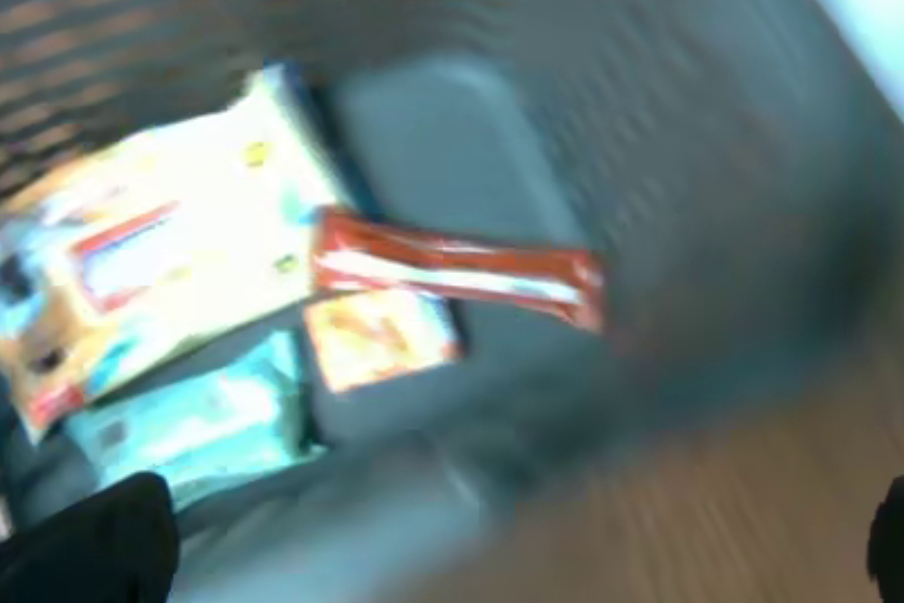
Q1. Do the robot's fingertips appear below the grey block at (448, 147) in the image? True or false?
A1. True.

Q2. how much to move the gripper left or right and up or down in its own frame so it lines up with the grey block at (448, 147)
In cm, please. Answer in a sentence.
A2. You'd move 4.8cm left and 7.3cm down.

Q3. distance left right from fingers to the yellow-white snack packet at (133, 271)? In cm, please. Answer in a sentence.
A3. That's 21.0cm left.

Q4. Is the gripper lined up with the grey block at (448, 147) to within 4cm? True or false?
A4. false

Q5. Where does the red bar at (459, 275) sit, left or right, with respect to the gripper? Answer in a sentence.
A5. I'd say left.

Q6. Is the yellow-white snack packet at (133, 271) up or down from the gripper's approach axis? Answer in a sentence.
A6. You'd move down.

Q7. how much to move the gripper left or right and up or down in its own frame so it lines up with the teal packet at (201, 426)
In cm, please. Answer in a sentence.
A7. Go 17.3cm left and 18.2cm down.

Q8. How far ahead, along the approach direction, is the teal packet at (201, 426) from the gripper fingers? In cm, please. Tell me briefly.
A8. Roughly 24.2cm ahead of the tips.

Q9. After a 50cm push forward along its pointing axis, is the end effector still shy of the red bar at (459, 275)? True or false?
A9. false

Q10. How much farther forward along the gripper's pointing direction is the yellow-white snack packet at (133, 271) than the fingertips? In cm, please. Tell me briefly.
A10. Approximately 28.0cm.

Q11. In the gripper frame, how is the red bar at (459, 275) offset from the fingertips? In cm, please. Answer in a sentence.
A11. It's 3.7cm left, 12.9cm down and 31.8cm forward in the gripper's frame.

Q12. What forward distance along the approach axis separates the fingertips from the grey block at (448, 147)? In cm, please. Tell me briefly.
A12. Something like 39.3cm.

